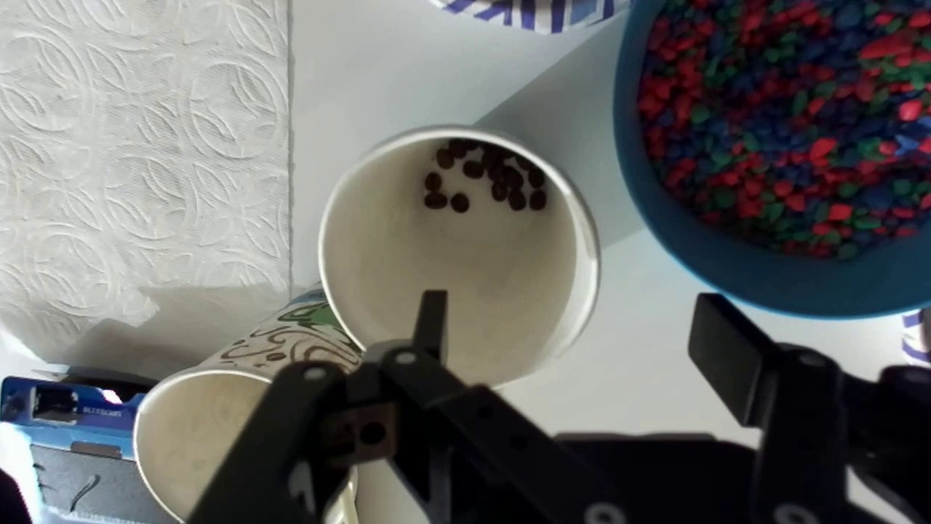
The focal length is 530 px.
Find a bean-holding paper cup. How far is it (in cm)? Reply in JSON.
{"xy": [512, 259], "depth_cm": 26.3}
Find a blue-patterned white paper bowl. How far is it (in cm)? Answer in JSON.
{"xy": [554, 20], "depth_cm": 21.1}
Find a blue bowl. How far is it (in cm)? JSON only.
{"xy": [874, 284], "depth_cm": 21.6}
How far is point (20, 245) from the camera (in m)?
0.312
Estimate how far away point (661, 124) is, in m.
0.215
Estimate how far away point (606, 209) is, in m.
0.272
